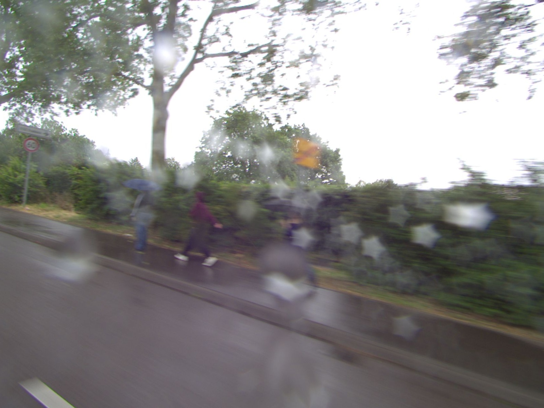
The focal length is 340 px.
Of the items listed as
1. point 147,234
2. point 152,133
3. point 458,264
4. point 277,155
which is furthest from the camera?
point 277,155

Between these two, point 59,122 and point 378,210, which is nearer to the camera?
point 378,210

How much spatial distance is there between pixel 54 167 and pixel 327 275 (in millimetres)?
24242

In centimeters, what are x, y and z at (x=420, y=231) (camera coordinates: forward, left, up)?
(625, -282, -50)

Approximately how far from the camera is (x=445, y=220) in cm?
590

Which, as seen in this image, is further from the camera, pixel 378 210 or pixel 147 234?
pixel 147 234

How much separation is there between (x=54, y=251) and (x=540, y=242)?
9.82 metres

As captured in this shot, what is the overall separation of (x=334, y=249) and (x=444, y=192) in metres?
6.60

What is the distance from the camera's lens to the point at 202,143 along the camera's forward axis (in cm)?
4985

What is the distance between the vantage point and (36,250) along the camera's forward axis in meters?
7.79

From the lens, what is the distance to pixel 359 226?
22.6 feet

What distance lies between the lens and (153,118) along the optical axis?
10.9m

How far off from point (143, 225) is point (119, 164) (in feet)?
14.0

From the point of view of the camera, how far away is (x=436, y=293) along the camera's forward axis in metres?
5.94

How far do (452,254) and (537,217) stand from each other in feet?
4.60

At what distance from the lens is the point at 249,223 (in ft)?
33.4

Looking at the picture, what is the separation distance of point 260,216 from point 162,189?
2.71m

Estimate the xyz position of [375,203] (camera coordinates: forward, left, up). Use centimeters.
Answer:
(704, -220, 2)

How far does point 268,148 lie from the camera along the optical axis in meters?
44.9

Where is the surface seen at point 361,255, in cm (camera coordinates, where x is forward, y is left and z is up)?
(773, -211, -117)

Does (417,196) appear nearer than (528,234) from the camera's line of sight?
No

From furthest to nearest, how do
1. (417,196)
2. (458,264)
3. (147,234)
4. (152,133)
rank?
(152,133) > (147,234) > (417,196) > (458,264)

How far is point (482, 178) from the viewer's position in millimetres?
7180
